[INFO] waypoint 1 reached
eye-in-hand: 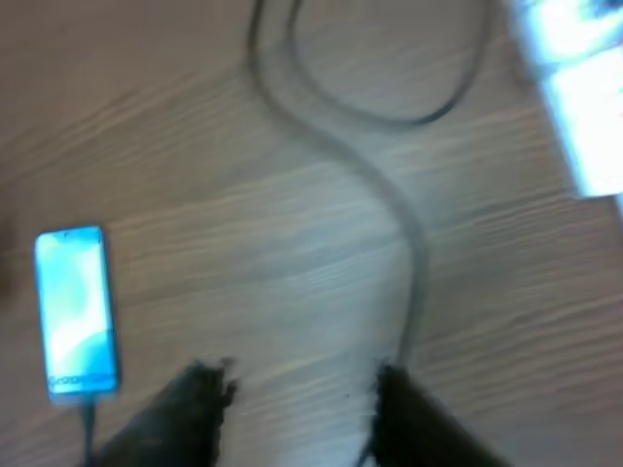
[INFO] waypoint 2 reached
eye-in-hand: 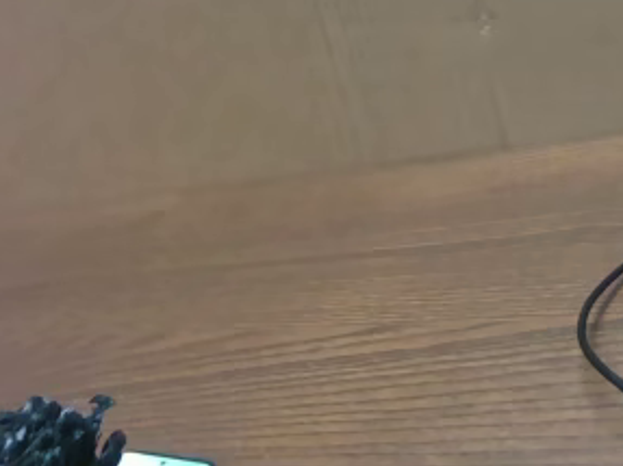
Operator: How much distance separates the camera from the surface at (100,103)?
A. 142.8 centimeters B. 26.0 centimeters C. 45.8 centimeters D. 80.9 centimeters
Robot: D
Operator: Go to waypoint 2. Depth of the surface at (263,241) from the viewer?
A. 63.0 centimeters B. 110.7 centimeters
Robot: A
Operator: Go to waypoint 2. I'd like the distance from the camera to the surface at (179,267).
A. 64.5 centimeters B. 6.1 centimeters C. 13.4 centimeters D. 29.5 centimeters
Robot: A
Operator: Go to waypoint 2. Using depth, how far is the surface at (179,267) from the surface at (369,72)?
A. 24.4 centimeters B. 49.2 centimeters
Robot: A
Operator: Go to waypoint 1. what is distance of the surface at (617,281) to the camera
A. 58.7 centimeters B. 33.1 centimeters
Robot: B
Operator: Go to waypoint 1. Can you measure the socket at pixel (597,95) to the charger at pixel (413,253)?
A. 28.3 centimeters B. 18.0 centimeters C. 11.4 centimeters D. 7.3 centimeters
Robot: B
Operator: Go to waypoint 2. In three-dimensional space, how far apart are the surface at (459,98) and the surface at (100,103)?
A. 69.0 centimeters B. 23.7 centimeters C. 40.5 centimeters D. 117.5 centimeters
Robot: C
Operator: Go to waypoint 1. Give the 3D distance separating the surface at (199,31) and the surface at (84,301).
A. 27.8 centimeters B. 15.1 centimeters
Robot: A
